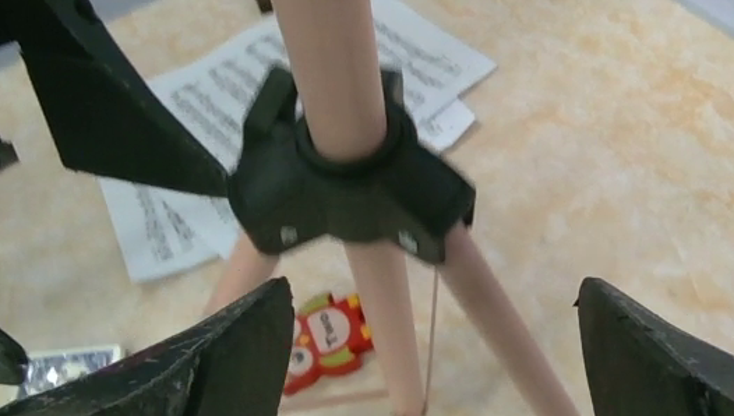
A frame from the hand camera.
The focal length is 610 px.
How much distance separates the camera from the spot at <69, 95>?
9.3 in
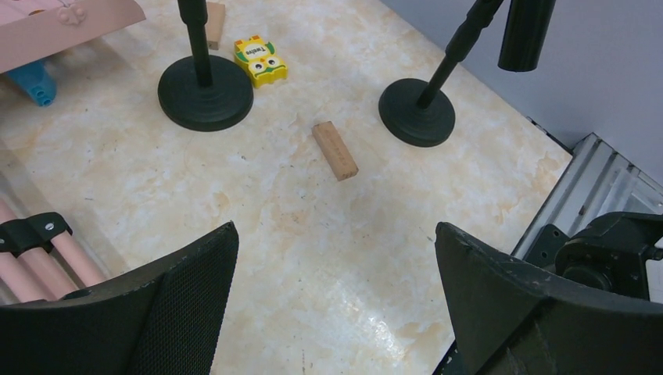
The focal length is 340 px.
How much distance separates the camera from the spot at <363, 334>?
13.1 in
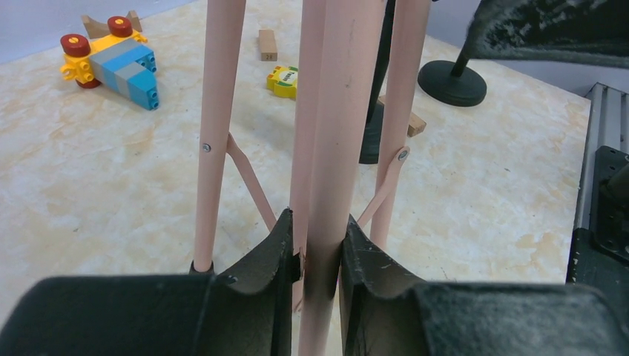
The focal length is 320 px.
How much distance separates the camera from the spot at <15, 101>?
15.0 in
